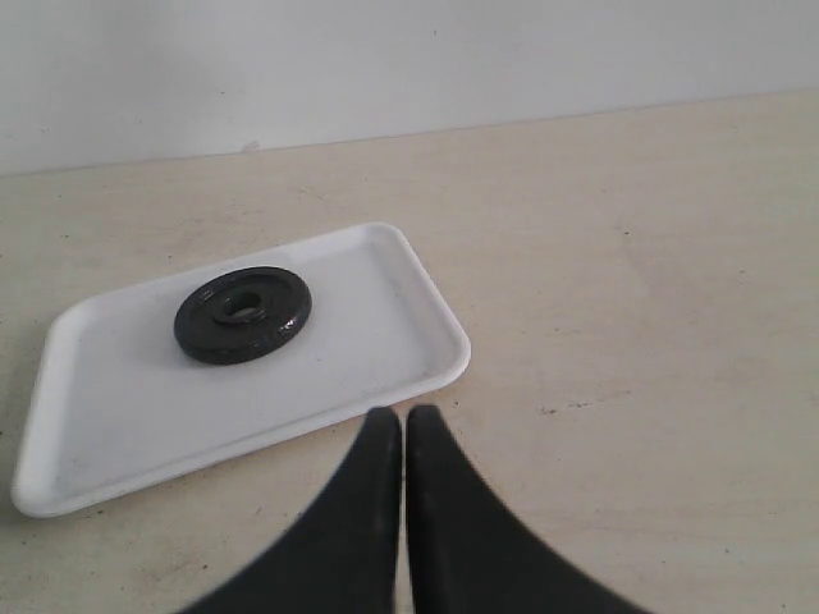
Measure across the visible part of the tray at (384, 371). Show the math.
Real size ≈ 26.6 cm
Edge pixels: (26, 423), (435, 286)
Apparent size = √((435 - 26)² + (423 - 286)²) = 431 px
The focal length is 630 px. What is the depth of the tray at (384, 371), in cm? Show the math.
Distance = focal length · real size / apparent size = 630 · 26.6 / 431 = 38.9 cm
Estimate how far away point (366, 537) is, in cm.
7.4
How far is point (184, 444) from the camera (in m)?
0.359
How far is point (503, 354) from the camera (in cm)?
38.3
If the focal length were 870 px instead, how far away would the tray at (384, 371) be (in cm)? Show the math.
Distance = focal length · real size / apparent size = 870 · 26.6 / 431 = 53.7 cm
